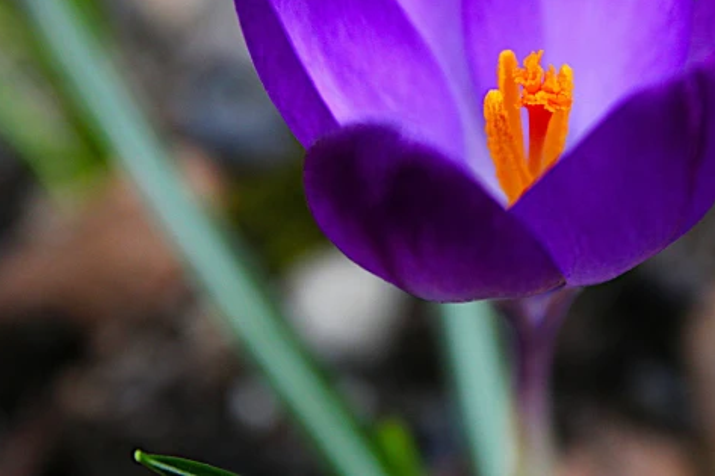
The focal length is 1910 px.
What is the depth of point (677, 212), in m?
0.144
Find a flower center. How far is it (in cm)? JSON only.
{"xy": [538, 120], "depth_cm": 16.6}
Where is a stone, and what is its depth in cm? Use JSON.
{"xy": [343, 309], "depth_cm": 23.6}
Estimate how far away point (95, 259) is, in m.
0.240
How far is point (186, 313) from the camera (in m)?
0.243
